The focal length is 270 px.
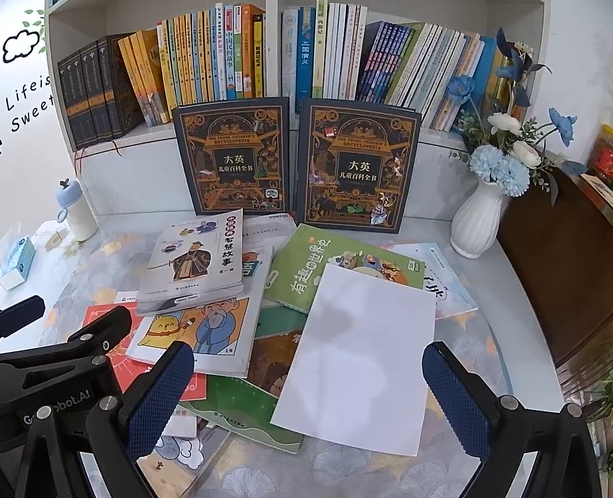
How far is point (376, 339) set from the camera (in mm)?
309

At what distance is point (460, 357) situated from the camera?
31.3 cm

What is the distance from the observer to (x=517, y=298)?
1.303ft

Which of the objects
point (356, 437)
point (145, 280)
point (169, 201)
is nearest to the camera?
point (356, 437)

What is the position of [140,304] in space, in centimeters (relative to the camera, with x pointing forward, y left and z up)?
(33.2, 23.9, -7.7)

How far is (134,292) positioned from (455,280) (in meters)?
0.545

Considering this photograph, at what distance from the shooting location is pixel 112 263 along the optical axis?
43.3cm

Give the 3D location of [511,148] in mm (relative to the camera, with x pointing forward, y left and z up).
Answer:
(340, -346, 178)

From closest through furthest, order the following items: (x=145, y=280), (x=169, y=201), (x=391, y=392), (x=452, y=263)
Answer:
(x=391, y=392), (x=145, y=280), (x=452, y=263), (x=169, y=201)

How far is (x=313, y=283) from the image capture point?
1.245 ft

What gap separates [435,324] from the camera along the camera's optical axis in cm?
35.3

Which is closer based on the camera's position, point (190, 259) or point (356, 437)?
point (356, 437)

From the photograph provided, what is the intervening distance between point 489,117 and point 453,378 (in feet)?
1.485

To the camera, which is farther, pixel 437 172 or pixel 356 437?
pixel 437 172

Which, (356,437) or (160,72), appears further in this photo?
(160,72)

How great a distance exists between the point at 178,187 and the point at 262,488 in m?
0.543

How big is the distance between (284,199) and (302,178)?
0.071 m

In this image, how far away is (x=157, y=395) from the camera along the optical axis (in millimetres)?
70

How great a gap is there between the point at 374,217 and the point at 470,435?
1.519ft

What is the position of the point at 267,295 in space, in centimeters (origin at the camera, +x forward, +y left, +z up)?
(35.6, 5.2, -6.2)

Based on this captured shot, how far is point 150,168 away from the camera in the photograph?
48.1 centimetres

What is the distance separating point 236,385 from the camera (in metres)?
0.277

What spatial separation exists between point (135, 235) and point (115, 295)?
16.7cm
